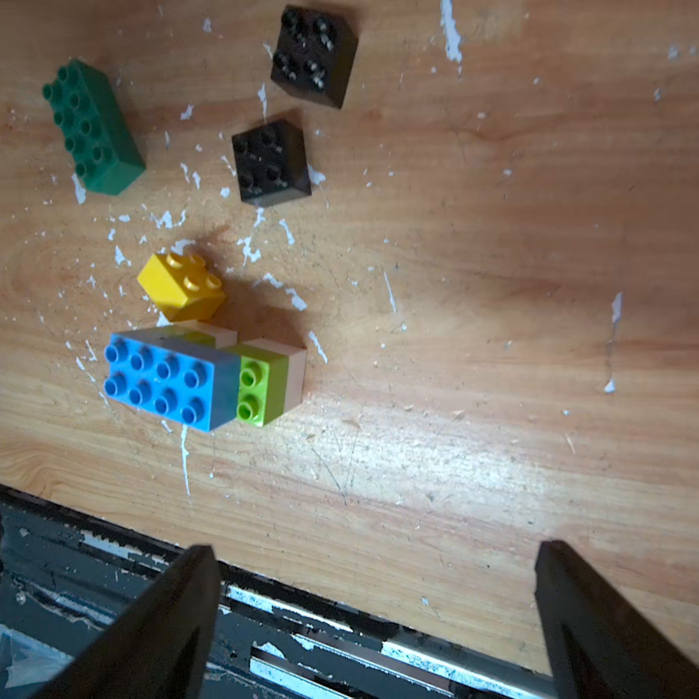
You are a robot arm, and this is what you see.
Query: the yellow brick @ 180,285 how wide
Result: 3.4 centimeters
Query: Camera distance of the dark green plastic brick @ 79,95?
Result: 22.7 centimeters
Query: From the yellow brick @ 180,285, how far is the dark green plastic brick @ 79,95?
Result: 12.5 centimeters
